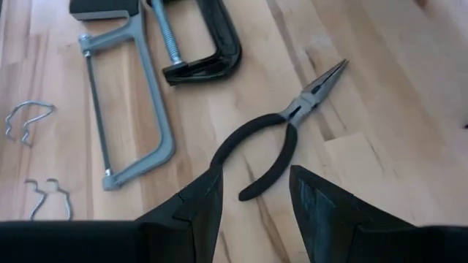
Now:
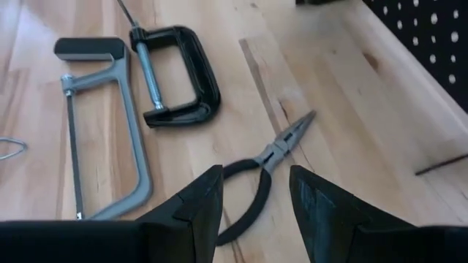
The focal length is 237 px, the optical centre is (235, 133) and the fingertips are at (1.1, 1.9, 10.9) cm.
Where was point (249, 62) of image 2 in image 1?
[272, 9]
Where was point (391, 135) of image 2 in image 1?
[437, 84]
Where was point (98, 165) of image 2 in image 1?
[121, 124]
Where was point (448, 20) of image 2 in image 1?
out of view
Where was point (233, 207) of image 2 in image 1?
[257, 163]
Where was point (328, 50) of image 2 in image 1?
out of view
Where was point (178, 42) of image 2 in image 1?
out of view
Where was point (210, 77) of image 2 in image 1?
[230, 29]
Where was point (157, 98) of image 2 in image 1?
[175, 54]
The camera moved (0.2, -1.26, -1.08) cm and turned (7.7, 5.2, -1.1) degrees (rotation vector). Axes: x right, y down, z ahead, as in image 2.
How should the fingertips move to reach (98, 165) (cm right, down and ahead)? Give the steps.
Same point in image 1: (121, 124)
Lens distortion: small
With the camera's turn undone = (121, 124) rotated by (-7.7, -5.2, 1.1) degrees = (93, 154)
Parallax in y = 154 - 165 = -11 px
Pixels from centre = 154 - 133 = 21 px
Depth = (focal length * move down - pixels from centre * move ahead) / parallax = (237 * (-1.26) - 21 * (-1.08)) / (-11) = (-298.62 - (-22.68)) / (-11) = -275.94 / (-11) = 25.1 cm
Right of the camera = (x - centre x) * depth / focal length = (98 - 235) * 25.1 / 237 = -14.5 cm
Down from the camera = (y - centre y) * depth / focal length = (165 - 133) * 25.1 / 237 = 3.4 cm
Offset = (right, down, depth) - fingertips = (-14.5, 3.4, 25.1) - (1.1, 1.9, 10.9) = (-15.6, 1.5, 14.2) cm
Would closing now pinch that exact spot? no
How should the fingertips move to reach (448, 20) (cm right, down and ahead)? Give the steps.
Same point in image 1: out of view, so can't triangulate
Estimated depth ≈ 20.1 cm
Right of the camera ≈ 18.3 cm
Down from the camera ≈ -9.7 cm
Offset = (right, down, depth) - fingertips = (18.3, -9.7, 20.1) - (1.1, 1.9, 10.9) = (17.2, -11.6, 9.2) cm
Would closing now pinch that exact spot? no
